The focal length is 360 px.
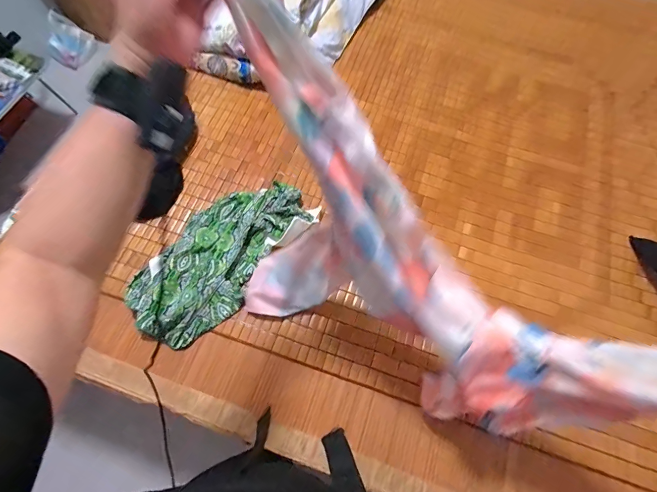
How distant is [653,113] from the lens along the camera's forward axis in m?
1.028

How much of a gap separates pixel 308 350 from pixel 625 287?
74.2 centimetres

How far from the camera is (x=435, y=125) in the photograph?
1006 mm

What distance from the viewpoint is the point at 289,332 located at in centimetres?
76.6

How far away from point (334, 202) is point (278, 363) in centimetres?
42.1

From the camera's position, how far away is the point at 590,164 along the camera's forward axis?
3.166ft

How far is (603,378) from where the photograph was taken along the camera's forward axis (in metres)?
0.427

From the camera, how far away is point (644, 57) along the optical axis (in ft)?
3.817

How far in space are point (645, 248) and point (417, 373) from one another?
0.654m

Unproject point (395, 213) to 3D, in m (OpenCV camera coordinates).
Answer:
(0.086, -0.042, 0.461)

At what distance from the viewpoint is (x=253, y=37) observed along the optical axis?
348mm

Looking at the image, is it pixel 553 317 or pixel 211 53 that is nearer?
pixel 553 317

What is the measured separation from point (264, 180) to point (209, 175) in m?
0.137

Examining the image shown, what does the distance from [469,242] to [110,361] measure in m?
0.823

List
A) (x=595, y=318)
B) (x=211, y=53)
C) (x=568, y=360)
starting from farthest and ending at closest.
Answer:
(x=211, y=53)
(x=595, y=318)
(x=568, y=360)

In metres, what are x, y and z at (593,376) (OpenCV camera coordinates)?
(0.320, 0.158, 0.433)

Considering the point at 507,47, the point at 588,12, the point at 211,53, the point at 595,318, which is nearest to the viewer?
the point at 595,318

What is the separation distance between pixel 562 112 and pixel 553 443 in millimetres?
877

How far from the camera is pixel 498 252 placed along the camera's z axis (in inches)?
33.96

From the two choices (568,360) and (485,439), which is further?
(485,439)

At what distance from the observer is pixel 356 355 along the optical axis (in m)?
0.750

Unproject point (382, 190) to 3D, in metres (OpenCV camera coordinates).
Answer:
(0.068, -0.070, 0.451)

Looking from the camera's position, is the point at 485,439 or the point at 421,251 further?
the point at 485,439
